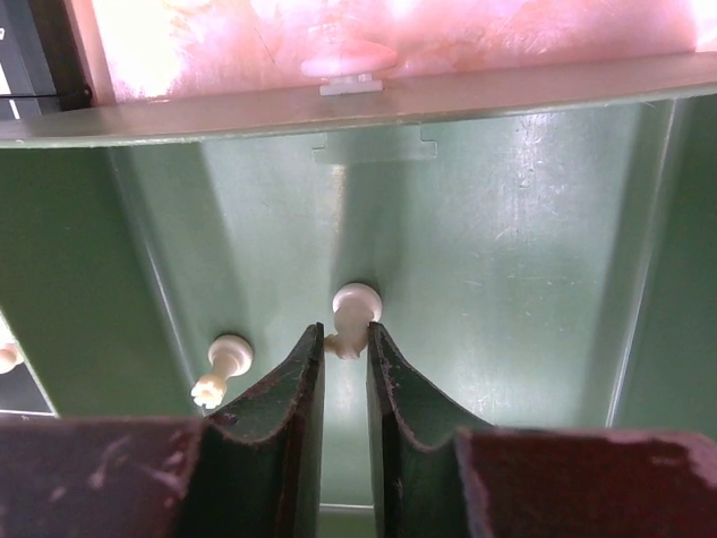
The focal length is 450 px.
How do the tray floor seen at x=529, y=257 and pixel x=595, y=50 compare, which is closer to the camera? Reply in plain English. Pixel x=595, y=50, I think.
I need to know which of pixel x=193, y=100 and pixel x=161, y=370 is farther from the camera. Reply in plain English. That's pixel x=161, y=370.
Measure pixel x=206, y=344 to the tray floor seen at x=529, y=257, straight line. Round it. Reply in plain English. Approximately 13 cm.
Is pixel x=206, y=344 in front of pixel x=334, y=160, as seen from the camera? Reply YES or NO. NO
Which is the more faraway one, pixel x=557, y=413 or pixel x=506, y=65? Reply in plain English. Pixel x=557, y=413.
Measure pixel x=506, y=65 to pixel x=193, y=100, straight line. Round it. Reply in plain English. 9 cm
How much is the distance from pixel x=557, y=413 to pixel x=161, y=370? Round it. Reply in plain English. Looks like 16 cm.
